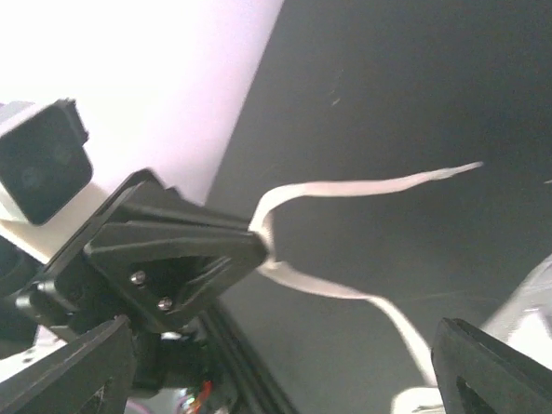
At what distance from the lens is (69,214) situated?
0.184m

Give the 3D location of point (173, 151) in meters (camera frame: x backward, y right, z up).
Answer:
(-0.712, -0.200, 0.109)

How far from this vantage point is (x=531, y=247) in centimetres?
22.6

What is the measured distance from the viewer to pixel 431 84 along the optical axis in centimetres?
32.6

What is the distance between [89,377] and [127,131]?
0.661m

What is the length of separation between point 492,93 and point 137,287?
0.282 meters

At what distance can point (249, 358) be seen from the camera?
440 millimetres

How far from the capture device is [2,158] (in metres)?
0.135

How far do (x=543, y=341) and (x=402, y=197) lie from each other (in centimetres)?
17.0

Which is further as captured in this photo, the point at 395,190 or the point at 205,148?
the point at 205,148

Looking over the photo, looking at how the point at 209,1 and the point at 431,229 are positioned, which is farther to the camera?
the point at 209,1

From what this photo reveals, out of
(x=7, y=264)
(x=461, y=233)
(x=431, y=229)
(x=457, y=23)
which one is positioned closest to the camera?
(x=7, y=264)

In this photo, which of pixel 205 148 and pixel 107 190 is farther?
pixel 205 148

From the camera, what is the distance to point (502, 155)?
25.7 centimetres

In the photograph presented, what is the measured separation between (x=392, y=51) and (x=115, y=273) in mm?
348

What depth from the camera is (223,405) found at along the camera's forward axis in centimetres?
43.2

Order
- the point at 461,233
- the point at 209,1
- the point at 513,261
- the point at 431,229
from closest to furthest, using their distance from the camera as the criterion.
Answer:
1. the point at 513,261
2. the point at 461,233
3. the point at 431,229
4. the point at 209,1

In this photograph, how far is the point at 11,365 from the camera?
0.415 m

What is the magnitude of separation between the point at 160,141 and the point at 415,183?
525 millimetres

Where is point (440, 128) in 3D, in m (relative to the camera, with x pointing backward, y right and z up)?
(-0.305, 0.138, 0.066)

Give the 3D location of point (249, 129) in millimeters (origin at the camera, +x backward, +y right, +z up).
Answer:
(-618, -44, 131)

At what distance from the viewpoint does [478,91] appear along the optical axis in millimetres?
286

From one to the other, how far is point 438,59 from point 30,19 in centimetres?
60.0
